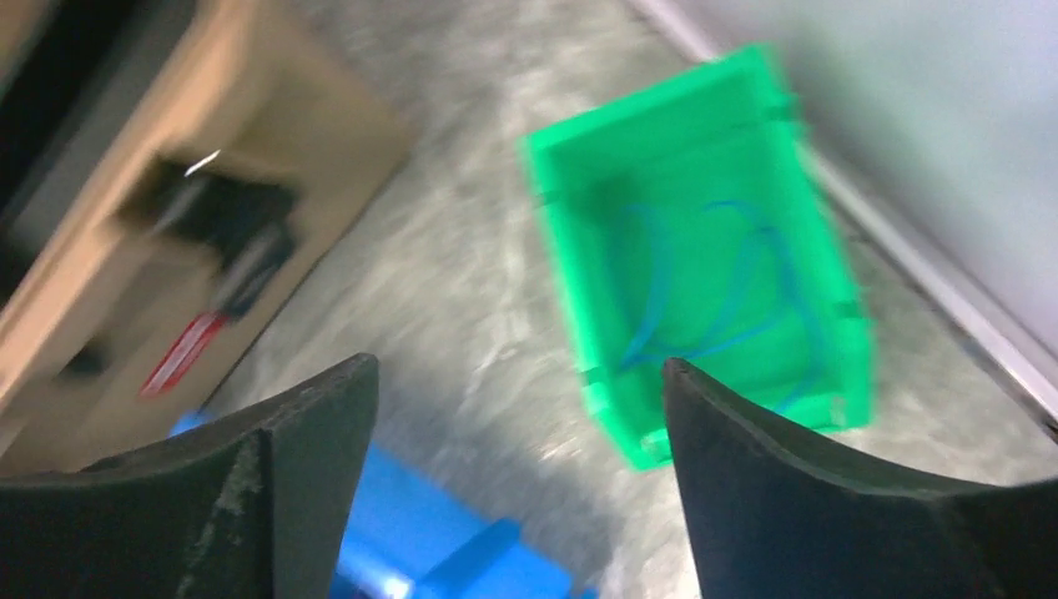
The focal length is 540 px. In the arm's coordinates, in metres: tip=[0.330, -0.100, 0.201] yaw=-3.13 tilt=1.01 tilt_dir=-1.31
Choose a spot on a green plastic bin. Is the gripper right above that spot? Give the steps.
Green plastic bin: pixel (685, 146)
Where the gripper would land: (641, 355)
Gap right in the picture ≈ 0.029 m
Gap up in the picture ≈ 0.119 m
Picture right, in the arm's axes = (cos(yaw), sin(yaw)) = (cos(-3.13), sin(-3.13)) = (-1.000, -0.012)
Picture up, in the arm's axes = (-sin(yaw), cos(yaw)) = (0.012, -1.000)
Move = gap right * picture right + gap up * picture up = 0.029 * (-1.000, -0.012) + 0.119 * (0.012, -1.000) = (-0.028, -0.119) m
New position = tip + move = (0.330, -0.100) + (-0.028, -0.119) = (0.302, -0.219) m
Distance to move = sqrt((-0.028)^2 + (-0.119)^2) = 0.122 m
Lined up (within 0.02 m)? 0.122 >= 0.02, so no
